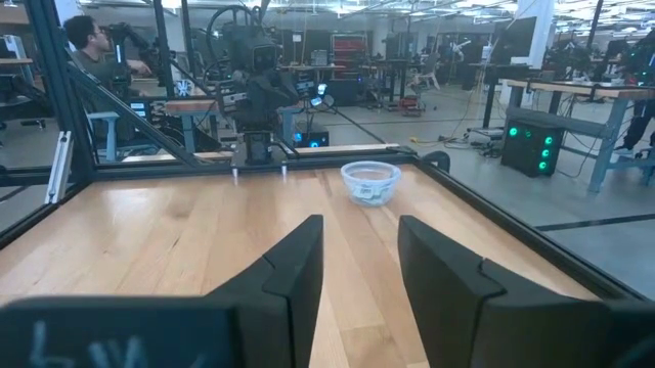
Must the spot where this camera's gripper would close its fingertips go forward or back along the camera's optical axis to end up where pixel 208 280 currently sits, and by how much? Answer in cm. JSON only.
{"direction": "forward", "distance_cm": 28.0}

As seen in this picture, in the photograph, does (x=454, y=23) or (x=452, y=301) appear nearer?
(x=452, y=301)

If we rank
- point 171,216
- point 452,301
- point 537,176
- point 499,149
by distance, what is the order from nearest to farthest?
point 452,301, point 171,216, point 537,176, point 499,149

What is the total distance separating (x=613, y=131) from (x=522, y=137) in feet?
2.275

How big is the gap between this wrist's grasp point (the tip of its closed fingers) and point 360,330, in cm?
24.2

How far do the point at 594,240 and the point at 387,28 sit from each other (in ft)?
11.382

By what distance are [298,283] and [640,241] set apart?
2.666 m

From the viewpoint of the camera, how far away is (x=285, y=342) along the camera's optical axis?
5.9cm

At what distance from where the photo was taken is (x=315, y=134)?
3.193 meters

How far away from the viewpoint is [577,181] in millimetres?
2872

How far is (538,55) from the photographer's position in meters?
2.610

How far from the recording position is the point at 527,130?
3.077 m

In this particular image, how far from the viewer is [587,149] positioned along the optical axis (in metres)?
3.153

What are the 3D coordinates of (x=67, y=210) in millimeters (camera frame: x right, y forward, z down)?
(-462, 581, 45)

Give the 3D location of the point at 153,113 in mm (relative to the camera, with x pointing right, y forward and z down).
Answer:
(-1106, 2087, -448)

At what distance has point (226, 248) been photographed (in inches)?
17.96

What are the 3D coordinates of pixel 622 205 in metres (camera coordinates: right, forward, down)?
(2.156, 2.393, 0.157)

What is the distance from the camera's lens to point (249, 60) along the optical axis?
23.23 inches

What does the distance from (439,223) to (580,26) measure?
3072 millimetres

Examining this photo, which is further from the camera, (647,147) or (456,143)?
(456,143)

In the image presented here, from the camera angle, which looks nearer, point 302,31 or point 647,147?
point 647,147

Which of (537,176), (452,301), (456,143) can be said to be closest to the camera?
(452,301)

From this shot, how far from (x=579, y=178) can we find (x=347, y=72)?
9.469 ft

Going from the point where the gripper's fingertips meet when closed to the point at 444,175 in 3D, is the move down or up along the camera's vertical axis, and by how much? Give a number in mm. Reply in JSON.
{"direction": "up", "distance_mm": 38}

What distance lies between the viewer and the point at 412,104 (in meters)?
4.558

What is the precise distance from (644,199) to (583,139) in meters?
0.943

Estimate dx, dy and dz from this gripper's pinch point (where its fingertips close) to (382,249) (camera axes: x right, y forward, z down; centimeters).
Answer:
(6.4, 34.5, 7.1)
